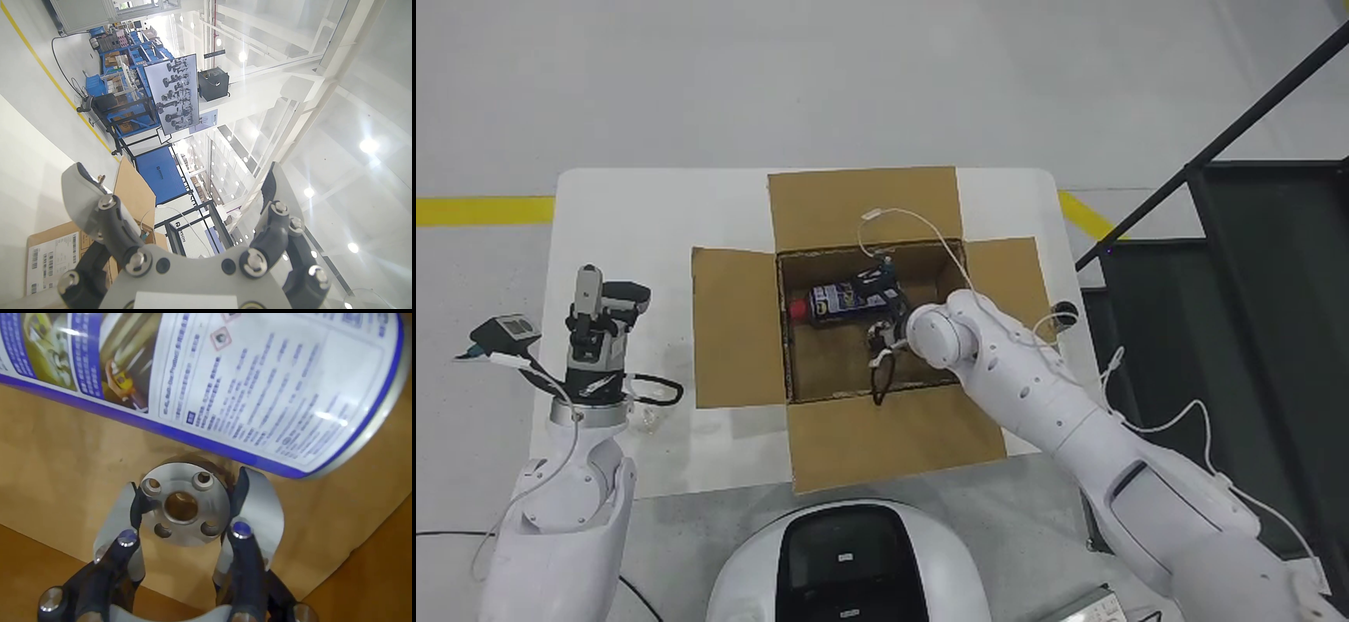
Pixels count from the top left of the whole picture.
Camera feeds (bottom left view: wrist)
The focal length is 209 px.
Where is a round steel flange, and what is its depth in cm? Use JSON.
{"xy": [183, 509], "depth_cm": 11.0}
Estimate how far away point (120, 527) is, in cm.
9.0
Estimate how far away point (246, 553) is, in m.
0.072
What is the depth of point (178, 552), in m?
0.166
